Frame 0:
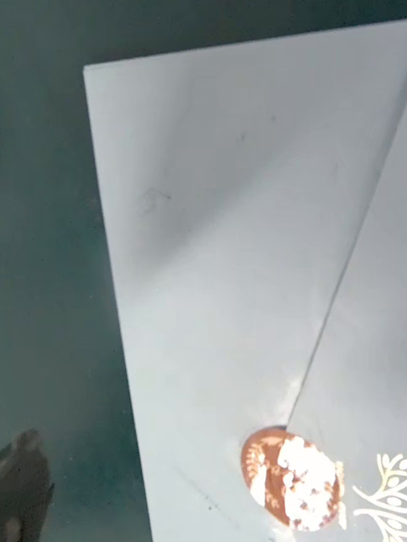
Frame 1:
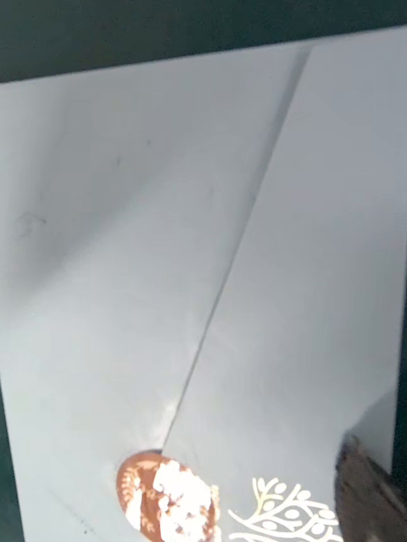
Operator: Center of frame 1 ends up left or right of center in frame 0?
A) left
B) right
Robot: B
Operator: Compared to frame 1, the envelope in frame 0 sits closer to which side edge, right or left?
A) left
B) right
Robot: B
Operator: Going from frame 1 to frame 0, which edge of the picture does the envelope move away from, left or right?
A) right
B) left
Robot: B
